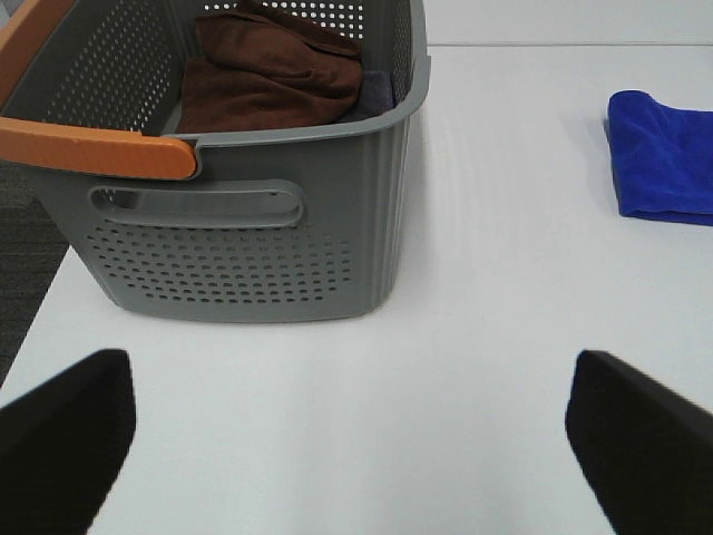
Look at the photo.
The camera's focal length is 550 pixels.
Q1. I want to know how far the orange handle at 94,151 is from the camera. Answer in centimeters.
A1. around 27.2 cm

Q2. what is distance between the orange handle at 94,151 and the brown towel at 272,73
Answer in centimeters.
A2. around 29.2 cm

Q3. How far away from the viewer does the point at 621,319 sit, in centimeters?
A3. around 41.7 cm

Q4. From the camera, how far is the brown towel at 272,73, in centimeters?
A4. around 53.4 cm

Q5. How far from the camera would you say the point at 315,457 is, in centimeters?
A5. around 35.9 cm

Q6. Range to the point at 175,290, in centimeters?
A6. around 39.0 cm

